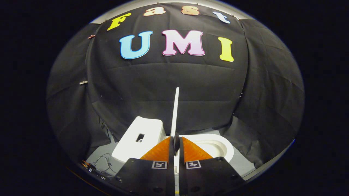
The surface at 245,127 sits 80.1 cm from the camera.
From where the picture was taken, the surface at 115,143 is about 89.6 cm away.
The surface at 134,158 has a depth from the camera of 6.6 cm.
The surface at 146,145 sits 34.0 cm from the camera.
